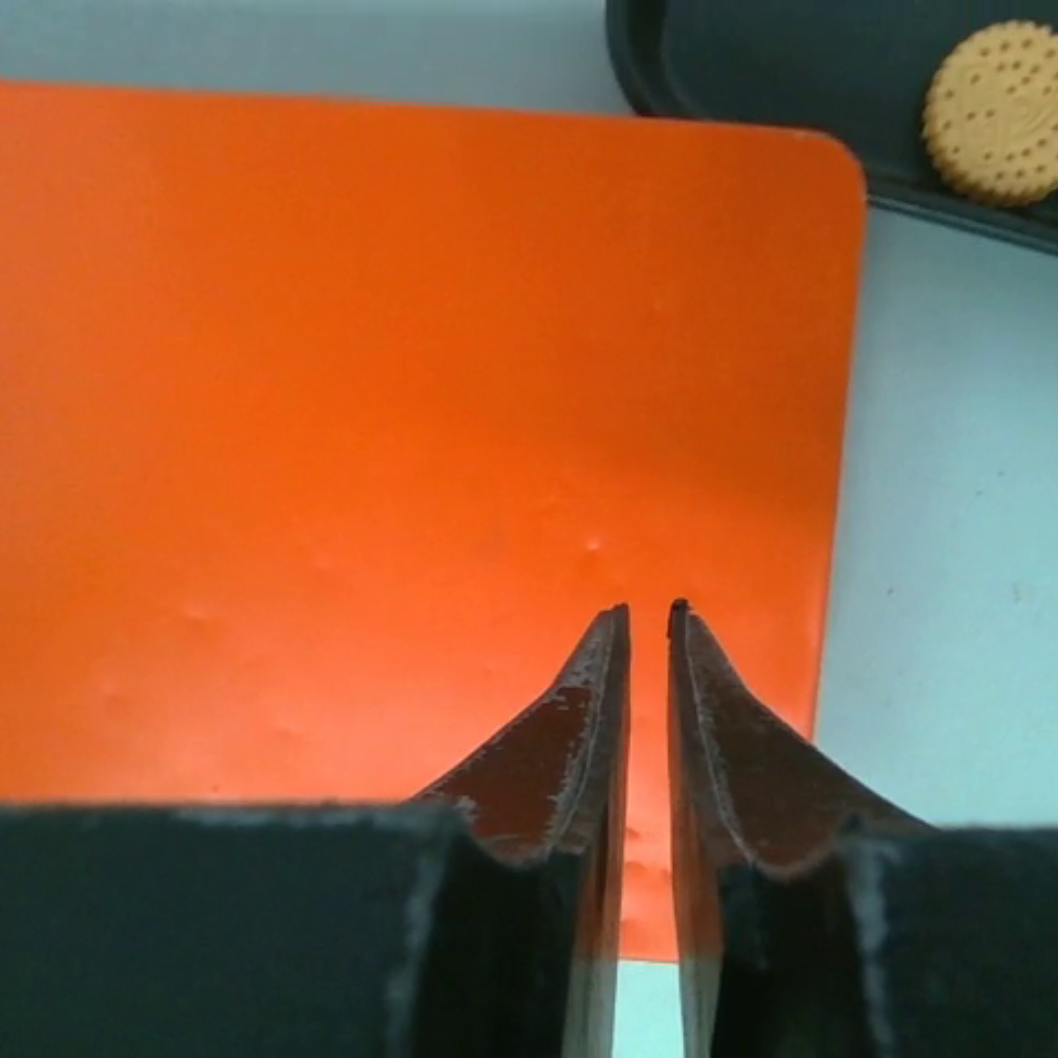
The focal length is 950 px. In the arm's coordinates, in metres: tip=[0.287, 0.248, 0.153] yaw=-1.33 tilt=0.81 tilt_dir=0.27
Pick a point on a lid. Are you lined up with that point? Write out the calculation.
Lid: pixel (267, 419)
Where the gripper would land if lowered vertically: (658, 578)
Offset right in the picture ≈ -0.088 m
Offset up in the picture ≈ 0.035 m
Picture right, in the arm's axes = (cos(yaw), sin(yaw)) = (cos(-1.33), sin(-1.33)) = (0.238, -0.971)
Picture up, in the arm's axes = (-sin(yaw), cos(yaw)) = (0.971, 0.238)
Move = offset right × picture right + offset up × picture up = -0.088 × (0.238, -0.971) + 0.035 × (0.971, 0.238) = (0.013, 0.094) m
Goal = tip + move = (0.287, 0.248) + (0.013, 0.094) = (0.300, 0.342) m
Distance to move = √(0.013² + 0.094²) = 0.095 m
Lined up (within 0.02 m)? 0.095 ≥ 0.02, so no
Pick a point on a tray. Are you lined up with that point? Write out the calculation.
Tray: pixel (818, 67)
Where the gripper would land if lowered vertically: (658, 578)
Offset right in the picture ≈ 0.045 m
Offset up in the picture ≈ 0.139 m
Picture right, in the arm's axes = (cos(yaw), sin(yaw)) = (cos(-1.33), sin(-1.33)) = (0.238, -0.971)
Picture up, in the arm's axes = (-sin(yaw), cos(yaw)) = (0.971, 0.238)
Move = offset right × picture right + offset up × picture up = 0.045 × (0.238, -0.971) + 0.139 × (0.971, 0.238) = (0.146, -0.011) m
Goal = tip + move = (0.287, 0.248) + (0.146, -0.011) = (0.433, 0.237) m
Distance to move = √(0.146² + (-0.011)²) = 0.146 m
Lined up (within 0.02 m)? 0.146 ≥ 0.02, so no
